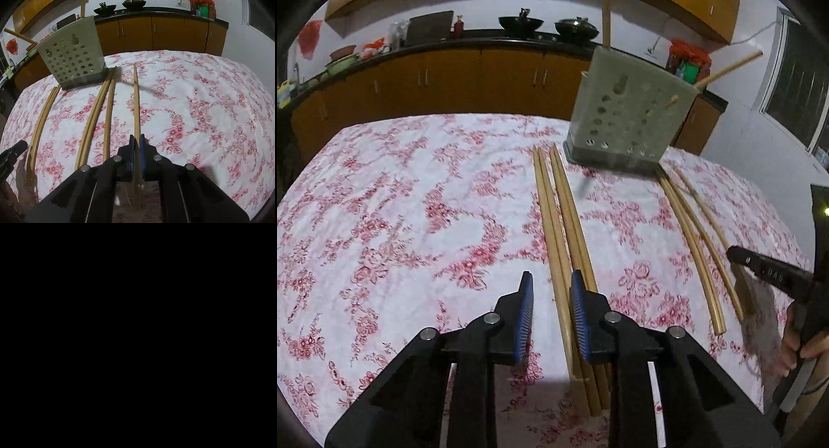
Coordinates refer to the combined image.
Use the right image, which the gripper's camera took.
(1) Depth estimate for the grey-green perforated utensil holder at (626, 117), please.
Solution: 20.6 cm
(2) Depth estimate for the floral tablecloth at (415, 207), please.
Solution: 16.2 cm
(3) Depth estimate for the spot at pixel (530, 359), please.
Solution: 10.6 cm
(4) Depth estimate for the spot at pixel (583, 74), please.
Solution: 19.4 cm
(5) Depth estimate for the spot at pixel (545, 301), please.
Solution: 13.4 cm
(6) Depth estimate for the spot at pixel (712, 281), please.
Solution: 16.2 cm
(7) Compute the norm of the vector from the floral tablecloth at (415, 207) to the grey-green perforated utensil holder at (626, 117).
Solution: 23.3 cm
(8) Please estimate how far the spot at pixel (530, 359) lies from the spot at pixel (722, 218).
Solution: 33.0 cm
